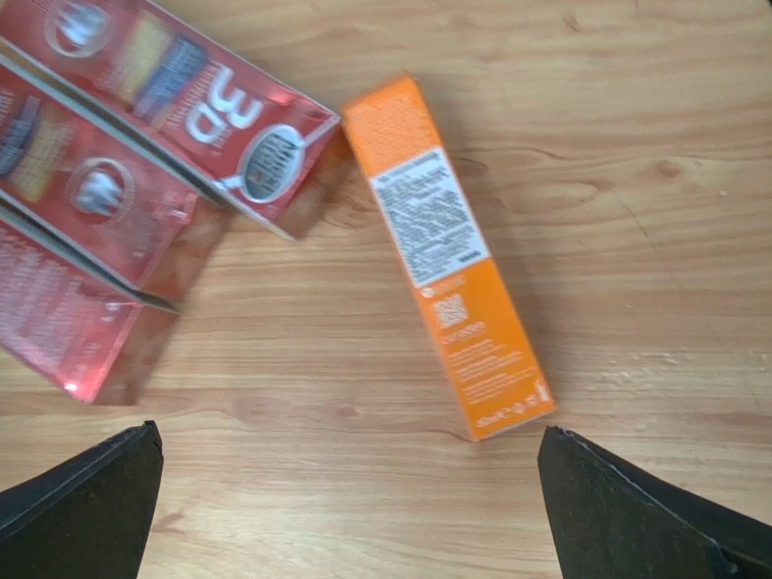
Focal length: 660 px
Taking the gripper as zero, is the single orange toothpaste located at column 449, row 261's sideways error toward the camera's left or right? right
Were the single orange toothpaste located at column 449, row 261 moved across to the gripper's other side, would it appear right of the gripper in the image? no
